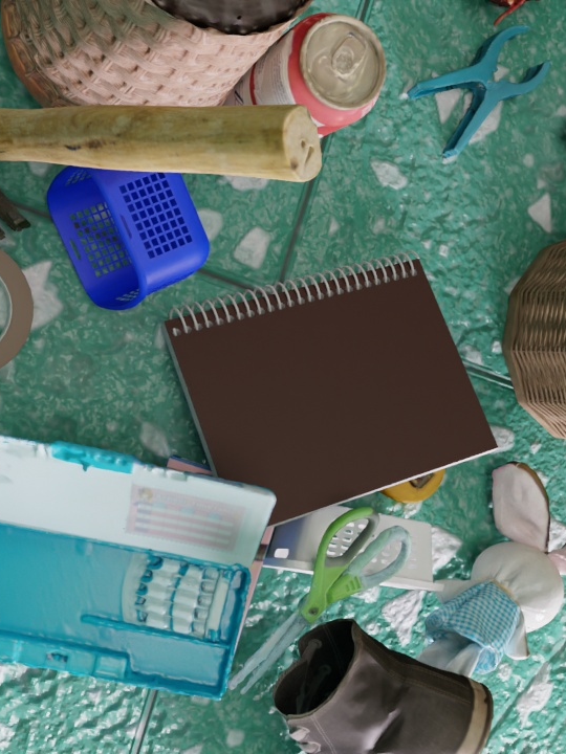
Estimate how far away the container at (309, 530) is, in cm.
72.5
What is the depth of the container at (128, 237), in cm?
62.9
